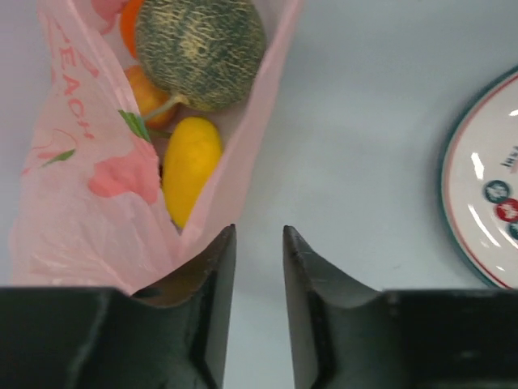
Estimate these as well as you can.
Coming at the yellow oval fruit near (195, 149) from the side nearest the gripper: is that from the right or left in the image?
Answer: right
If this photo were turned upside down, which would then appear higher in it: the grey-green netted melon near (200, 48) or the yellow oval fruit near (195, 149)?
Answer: the yellow oval fruit
